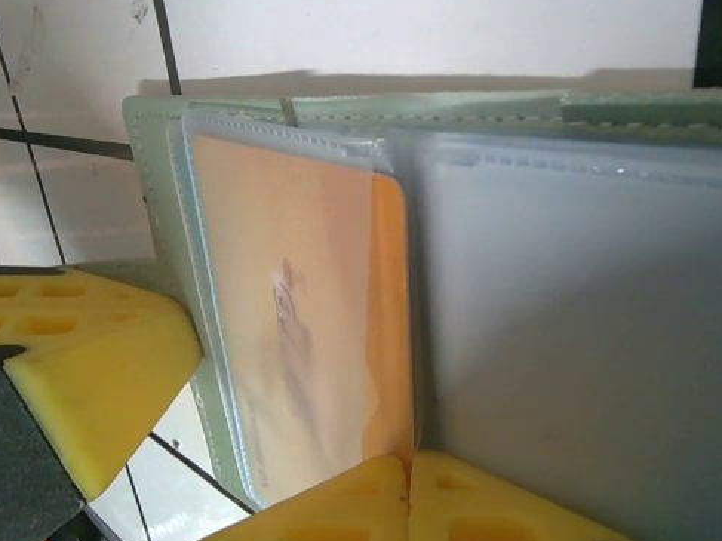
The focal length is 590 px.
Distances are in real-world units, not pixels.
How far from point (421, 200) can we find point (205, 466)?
13.5cm

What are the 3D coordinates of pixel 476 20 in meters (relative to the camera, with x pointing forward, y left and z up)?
(0.068, -0.014, 0.030)

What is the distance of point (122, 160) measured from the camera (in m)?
0.15

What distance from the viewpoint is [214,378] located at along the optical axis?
14.4cm

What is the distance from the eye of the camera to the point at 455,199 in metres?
0.07

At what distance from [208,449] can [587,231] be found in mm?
134

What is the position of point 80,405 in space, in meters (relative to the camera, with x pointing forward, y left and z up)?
(0.116, 0.054, -0.026)

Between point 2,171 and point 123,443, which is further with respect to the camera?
point 2,171

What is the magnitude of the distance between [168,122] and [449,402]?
7.8 cm

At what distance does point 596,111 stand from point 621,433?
3.8cm

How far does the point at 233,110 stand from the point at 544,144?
0.06 meters

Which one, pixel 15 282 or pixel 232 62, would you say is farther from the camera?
pixel 15 282

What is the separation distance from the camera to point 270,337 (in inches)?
4.74

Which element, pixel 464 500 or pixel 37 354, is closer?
pixel 464 500

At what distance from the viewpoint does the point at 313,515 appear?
0.07 metres

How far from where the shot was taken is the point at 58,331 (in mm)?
127

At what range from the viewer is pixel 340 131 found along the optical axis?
0.09 metres

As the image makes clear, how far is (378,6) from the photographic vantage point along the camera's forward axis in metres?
0.08

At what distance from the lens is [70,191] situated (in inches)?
7.14

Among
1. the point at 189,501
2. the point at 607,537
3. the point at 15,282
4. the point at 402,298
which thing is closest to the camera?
the point at 607,537

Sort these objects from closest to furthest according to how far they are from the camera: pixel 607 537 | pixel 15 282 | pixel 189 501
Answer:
pixel 607 537, pixel 15 282, pixel 189 501

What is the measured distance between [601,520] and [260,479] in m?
0.09

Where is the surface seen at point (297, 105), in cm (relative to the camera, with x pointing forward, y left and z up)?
(9.4, 1.0, 2.6)
